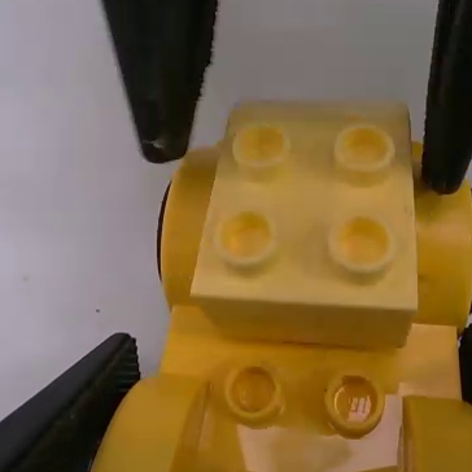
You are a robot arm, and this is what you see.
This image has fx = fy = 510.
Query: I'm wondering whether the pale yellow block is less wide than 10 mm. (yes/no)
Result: no
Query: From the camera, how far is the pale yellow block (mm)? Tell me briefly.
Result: The depth is 80 mm.
